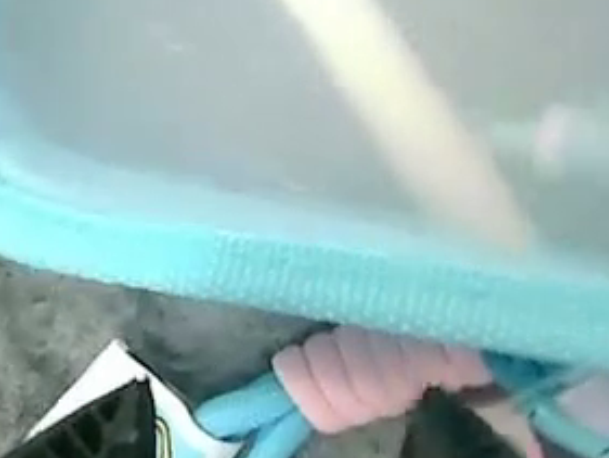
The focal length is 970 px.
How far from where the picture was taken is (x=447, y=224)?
156mm

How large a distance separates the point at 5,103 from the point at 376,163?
59 mm

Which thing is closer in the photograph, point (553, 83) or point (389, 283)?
point (389, 283)

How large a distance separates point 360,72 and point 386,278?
3.8 centimetres

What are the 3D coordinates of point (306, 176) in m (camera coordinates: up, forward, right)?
(0.008, 0.155, 0.000)

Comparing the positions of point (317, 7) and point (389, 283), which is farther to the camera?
point (317, 7)

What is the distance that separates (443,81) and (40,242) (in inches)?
2.59

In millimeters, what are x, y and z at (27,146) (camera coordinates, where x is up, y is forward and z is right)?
(13, 152, -44)

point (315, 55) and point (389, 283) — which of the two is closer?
point (389, 283)

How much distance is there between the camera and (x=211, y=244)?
0.129 m

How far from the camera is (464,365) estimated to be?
160 mm

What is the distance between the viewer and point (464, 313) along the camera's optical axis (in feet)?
0.424

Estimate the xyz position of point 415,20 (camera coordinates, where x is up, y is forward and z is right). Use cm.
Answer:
(3.1, 15.1, 1.7)

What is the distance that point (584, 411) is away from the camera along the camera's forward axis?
16.1cm

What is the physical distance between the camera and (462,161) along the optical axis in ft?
0.506

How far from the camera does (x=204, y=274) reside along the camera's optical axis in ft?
0.421

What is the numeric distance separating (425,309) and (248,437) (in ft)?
0.158

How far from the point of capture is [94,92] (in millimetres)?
152

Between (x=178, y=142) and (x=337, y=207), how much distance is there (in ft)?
0.089

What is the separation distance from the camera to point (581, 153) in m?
0.154
